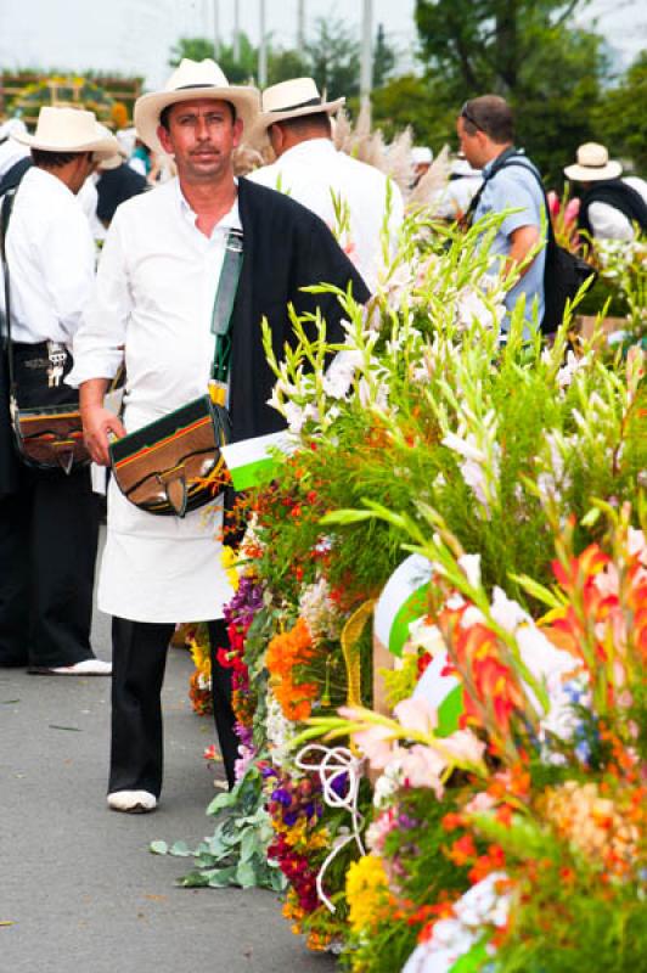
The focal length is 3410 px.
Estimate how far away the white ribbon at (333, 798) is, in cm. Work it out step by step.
Edge pixels: (306, 743), (335, 910)
Actual size ≈ 31.4 cm
Size in pixels = sqrt((335 - 306)^2 + (910 - 743)^2) = 169 px
Distance = focal length * actual size / size in pixels = 3410 * 31.4 / 169 = 633.6 cm
